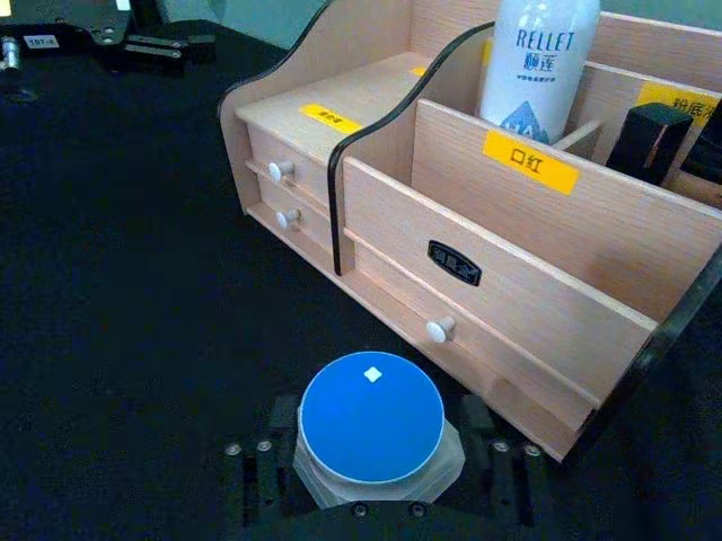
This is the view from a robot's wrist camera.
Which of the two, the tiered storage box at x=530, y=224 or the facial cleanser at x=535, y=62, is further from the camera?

The tiered storage box, by depth.

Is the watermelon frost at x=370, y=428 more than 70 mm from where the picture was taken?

Yep

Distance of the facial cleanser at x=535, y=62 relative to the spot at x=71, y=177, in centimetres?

Just about 39.3 cm.

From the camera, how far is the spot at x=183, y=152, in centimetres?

Estimated at 42.6 cm.

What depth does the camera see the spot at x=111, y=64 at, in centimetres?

I'd estimate 30.0 cm.

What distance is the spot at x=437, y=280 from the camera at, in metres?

Approximately 0.221 m.

